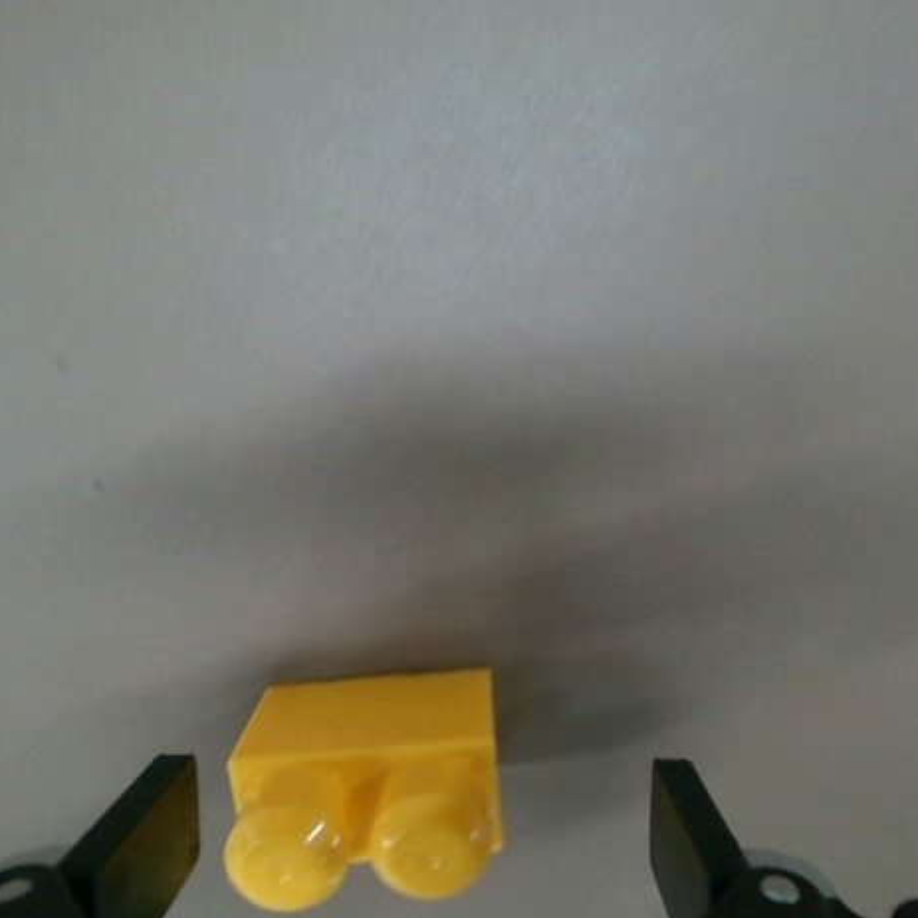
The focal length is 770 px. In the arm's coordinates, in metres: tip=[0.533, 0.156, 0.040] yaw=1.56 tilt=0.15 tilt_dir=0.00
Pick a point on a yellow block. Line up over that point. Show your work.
Yellow block: at (361, 768)
Going straight down, the gripper lands at: (432, 728)
Offset right in the picture: about -0.016 m
Offset up in the picture: about -0.006 m
Picture right, in the arm's axes = (cos(yaw), sin(yaw)) = (cos(1.56), sin(1.56)) = (0.011, 1.000)
Picture up, in the arm's axes = (-sin(yaw), cos(yaw)) = (-1.000, 0.011)
Move = offset right * picture right + offset up * picture up = -0.016 * (0.011, 1.000) + (-0.006) * (-1.000, 0.011) = (0.006, -0.016) m
Goal = tip + move = (0.533, 0.156) + (0.006, -0.016) = (0.539, 0.140) m
Length of the move = sqrt(0.006^2 + (-0.016)^2) = 0.017 m
Lined up to begin with (within 0.02 m)? 0.017 < 0.02, so yes
